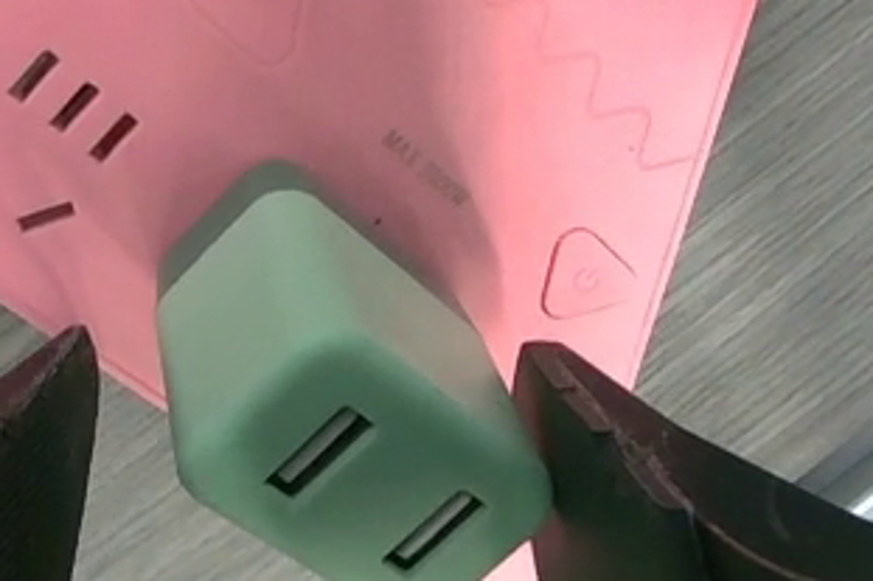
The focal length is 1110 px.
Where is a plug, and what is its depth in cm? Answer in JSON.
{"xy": [346, 425], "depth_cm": 11.4}
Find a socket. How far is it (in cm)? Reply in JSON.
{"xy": [464, 7], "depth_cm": 13.8}
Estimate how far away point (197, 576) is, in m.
0.20
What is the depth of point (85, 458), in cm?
14.2
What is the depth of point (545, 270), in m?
0.16
